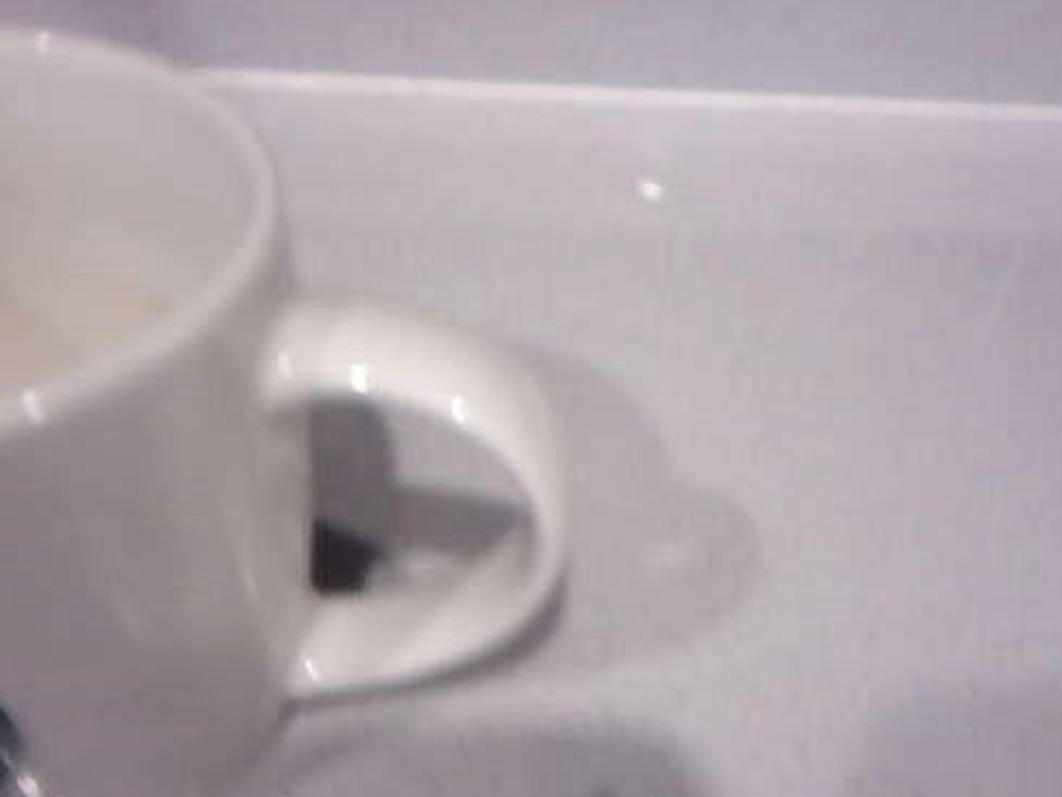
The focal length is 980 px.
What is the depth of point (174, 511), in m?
0.107
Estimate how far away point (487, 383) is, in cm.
11.9
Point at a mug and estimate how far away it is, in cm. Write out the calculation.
Position in the image: (90, 172)
Endpoints: (215, 96), (215, 789)
Size in the image = 789 − 96 = 693 px
Actual size ≈ 10.1 cm
Distance = focal length × actual size / size in the image = 980 × 10.1 / 693 = 14.3 cm
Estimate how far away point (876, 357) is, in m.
0.260
